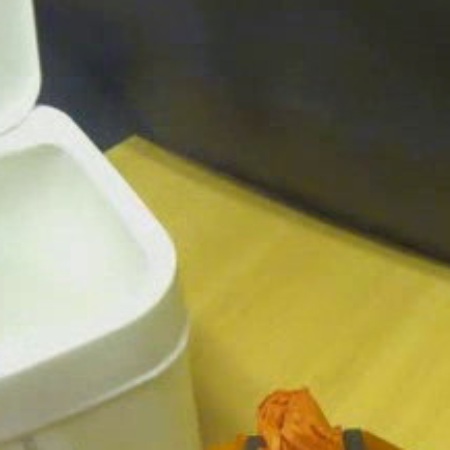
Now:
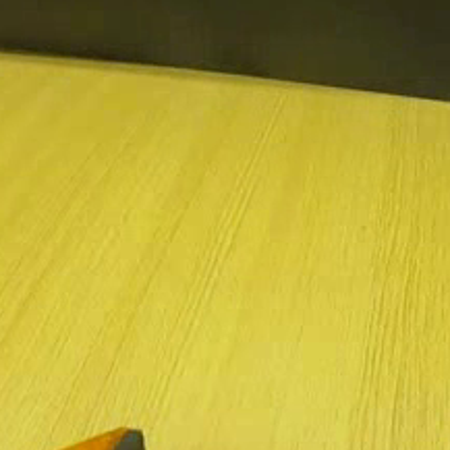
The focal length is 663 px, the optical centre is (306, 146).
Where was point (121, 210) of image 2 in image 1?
out of view
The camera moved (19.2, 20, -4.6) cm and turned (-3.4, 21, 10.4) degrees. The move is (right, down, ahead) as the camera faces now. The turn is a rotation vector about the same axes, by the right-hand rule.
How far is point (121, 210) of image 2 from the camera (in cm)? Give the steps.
Match in image 1: out of view, so can't triangulate
Estimated depth ≈ 50.3 cm
